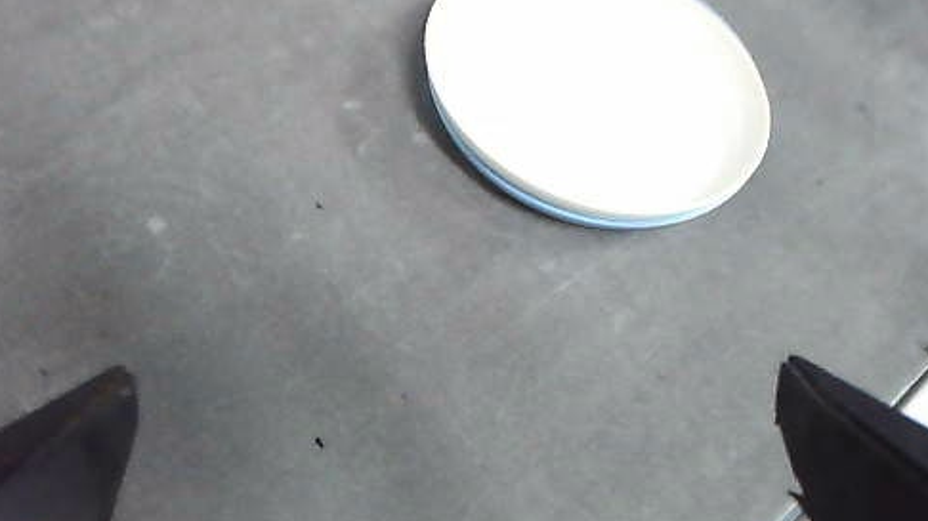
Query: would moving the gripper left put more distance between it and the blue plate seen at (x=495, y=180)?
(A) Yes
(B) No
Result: A
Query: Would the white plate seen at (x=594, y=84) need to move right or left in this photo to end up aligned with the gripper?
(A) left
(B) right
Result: A
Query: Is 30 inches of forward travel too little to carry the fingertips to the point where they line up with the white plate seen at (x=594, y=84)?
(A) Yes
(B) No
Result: B
